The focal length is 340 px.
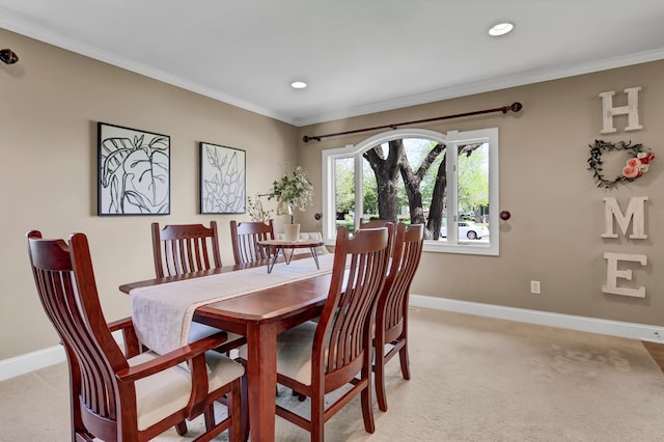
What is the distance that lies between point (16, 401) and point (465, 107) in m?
4.44

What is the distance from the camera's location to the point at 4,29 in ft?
7.77

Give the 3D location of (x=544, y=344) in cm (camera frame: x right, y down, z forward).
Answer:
(179, 105, 290)

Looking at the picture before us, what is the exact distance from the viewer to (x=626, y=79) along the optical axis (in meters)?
3.04

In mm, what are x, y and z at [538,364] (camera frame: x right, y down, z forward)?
(1526, 1059, 2535)

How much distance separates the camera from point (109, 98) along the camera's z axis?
2930mm

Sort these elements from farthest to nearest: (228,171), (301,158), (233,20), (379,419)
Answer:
1. (301,158)
2. (228,171)
3. (233,20)
4. (379,419)

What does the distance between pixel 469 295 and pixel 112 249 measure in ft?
11.7

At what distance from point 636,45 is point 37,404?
16.4ft

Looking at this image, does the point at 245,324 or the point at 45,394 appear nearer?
the point at 245,324

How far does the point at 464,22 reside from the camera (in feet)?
8.09

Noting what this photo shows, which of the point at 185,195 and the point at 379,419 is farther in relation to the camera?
the point at 185,195

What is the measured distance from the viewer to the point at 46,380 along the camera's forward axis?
92.4 inches

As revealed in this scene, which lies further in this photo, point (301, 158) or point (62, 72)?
point (301, 158)

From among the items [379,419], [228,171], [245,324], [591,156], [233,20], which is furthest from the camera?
[228,171]

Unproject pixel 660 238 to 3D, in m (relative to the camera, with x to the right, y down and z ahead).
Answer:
(2.78, 0.14, 2.91)

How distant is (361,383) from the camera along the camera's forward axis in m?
1.73

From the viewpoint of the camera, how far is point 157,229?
2.16 m

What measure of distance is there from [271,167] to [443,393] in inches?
133

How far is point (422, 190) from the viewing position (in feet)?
13.8

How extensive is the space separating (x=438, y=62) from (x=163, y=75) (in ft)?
8.49

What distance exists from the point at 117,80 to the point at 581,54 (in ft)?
13.2

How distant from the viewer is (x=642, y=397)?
81.4 inches
